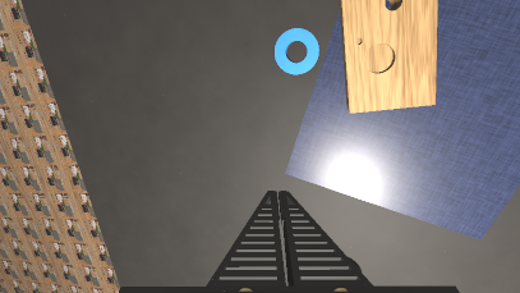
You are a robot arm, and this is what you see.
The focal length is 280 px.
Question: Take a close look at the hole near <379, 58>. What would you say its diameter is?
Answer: 3.7 centimeters

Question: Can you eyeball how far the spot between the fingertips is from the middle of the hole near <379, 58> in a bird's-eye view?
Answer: 10.7 centimeters

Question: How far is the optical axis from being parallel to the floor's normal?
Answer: 24 deg

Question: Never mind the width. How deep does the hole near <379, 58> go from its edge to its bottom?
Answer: 1.3 centimeters

